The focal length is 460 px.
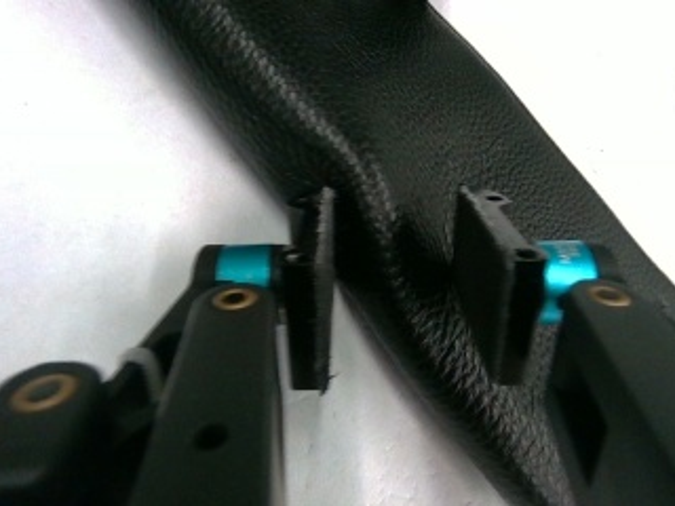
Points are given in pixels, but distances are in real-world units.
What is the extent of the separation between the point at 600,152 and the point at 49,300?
19.4 centimetres

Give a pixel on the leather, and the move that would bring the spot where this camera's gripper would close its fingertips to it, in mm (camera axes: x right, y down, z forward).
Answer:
(418,117), offset (8, -43, 10)

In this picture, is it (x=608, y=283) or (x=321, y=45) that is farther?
(x=321, y=45)

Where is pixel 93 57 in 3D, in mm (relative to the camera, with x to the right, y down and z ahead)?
(-57, -46, 110)

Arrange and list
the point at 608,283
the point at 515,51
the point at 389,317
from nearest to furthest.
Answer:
the point at 608,283 < the point at 389,317 < the point at 515,51

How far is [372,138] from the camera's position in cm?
10.6

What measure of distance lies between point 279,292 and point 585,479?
56 millimetres

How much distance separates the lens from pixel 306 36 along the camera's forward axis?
108mm

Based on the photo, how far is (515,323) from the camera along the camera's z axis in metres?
0.08

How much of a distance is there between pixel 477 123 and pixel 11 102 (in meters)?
0.12

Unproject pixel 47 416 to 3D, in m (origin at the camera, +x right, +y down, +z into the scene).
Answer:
(-0.031, 0.017, 0.050)

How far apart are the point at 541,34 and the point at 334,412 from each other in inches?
7.32

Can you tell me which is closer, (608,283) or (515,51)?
(608,283)

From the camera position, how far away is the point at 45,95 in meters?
0.10

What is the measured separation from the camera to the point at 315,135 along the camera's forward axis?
0.10m

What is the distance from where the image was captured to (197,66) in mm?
101

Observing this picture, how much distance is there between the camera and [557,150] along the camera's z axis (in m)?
0.15

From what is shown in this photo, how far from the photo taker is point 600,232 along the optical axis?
13.8 centimetres
